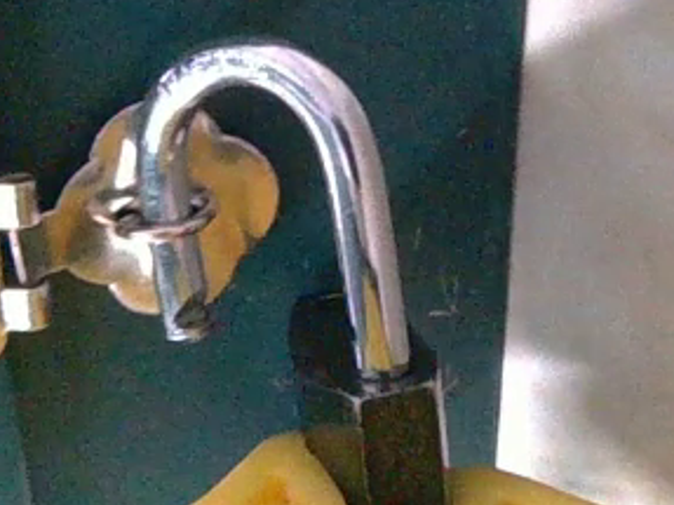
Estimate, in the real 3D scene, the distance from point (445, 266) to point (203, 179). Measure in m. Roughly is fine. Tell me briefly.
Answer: As the crow flies, point (445, 266) to point (203, 179) is 0.03 metres.
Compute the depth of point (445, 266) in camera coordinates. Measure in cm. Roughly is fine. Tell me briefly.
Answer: The distance between the lens and point (445, 266) is 11 centimetres.
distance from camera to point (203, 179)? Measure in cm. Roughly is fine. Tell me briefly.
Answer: The range from the camera to point (203, 179) is 9 centimetres.
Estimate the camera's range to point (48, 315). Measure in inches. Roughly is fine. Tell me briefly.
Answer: Seen from the camera, point (48, 315) lies at a depth of 3 inches.
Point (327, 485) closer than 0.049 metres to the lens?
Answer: No.
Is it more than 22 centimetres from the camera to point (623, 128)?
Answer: No.
